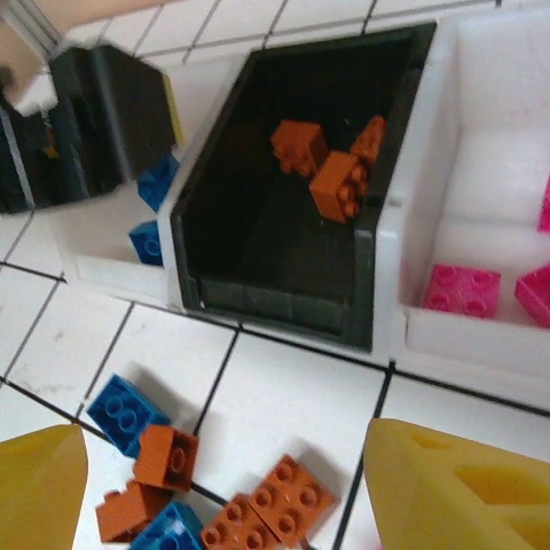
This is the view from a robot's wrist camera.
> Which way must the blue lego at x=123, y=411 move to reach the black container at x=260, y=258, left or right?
right
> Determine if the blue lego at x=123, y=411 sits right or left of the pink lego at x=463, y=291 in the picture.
left
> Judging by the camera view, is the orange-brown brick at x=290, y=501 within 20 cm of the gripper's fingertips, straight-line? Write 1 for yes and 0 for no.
1
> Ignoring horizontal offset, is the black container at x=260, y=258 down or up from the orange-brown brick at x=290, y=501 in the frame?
up
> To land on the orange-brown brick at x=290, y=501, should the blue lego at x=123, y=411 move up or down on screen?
down
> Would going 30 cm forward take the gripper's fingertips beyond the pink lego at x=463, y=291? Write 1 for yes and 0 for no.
1
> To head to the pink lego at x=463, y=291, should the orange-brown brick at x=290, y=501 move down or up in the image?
up
